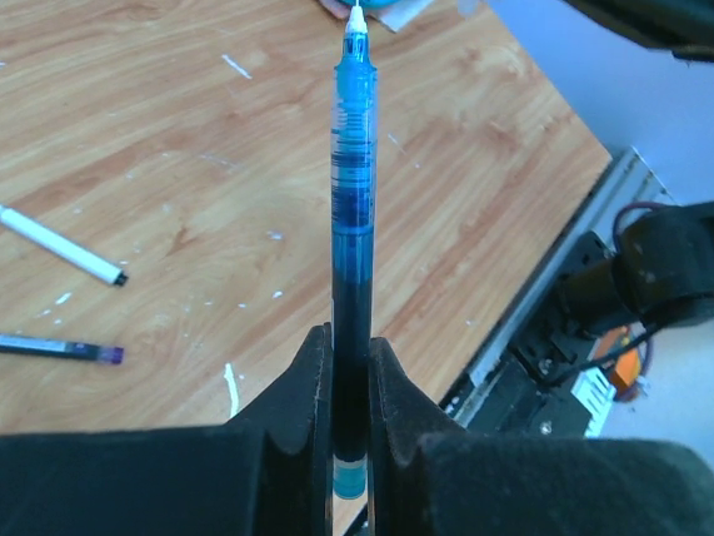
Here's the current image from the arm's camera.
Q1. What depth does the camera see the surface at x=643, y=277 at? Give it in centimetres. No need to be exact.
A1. The surface at x=643, y=277 sits about 36 cm away.

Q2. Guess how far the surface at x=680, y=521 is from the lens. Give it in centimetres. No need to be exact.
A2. Approximately 3 cm.

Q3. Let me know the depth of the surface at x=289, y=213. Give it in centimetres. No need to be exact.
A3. Around 36 cm.

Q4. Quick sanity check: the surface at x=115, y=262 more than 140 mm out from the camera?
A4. yes

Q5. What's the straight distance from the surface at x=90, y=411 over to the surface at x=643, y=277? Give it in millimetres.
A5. It comes to 378 mm.

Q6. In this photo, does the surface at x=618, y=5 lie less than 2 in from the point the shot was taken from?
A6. no

